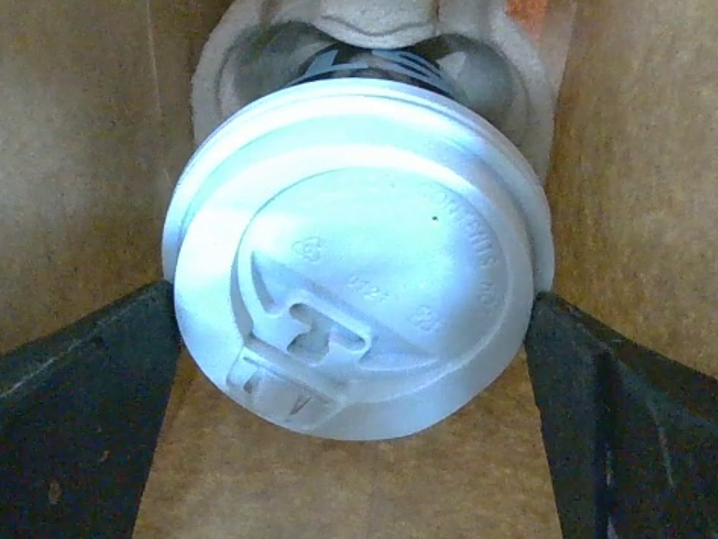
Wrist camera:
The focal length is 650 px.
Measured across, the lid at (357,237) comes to 7.9cm.
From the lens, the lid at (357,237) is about 13.2cm away.
